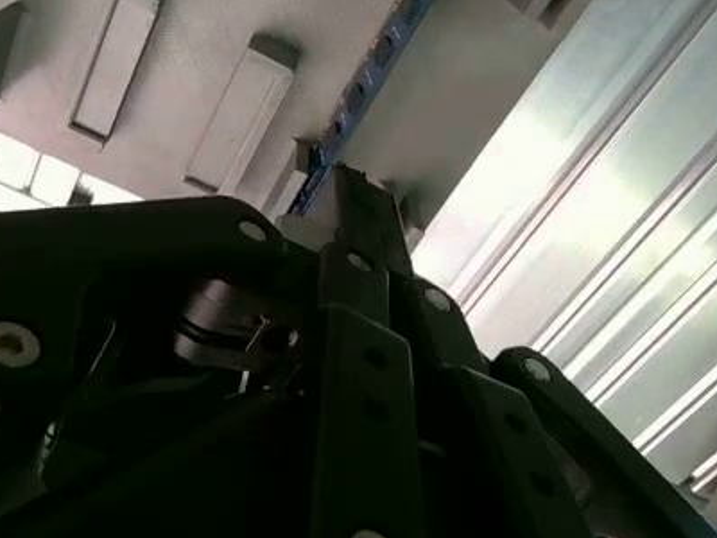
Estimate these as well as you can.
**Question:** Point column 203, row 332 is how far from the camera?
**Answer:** Looking through the camera, point column 203, row 332 is about 11.0 cm away.

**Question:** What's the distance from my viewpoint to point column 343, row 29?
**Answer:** Point column 343, row 29 lies at roughly 23.2 cm from the camera.

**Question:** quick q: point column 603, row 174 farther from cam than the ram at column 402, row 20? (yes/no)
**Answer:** yes

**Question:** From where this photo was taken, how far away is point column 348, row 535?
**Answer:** The camera is separated from point column 348, row 535 by 6.8 cm.

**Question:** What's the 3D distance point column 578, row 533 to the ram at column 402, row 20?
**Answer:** Point column 578, row 533 and the ram at column 402, row 20 are 17.1 cm apart.

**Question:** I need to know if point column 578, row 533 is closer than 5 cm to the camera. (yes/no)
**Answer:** no

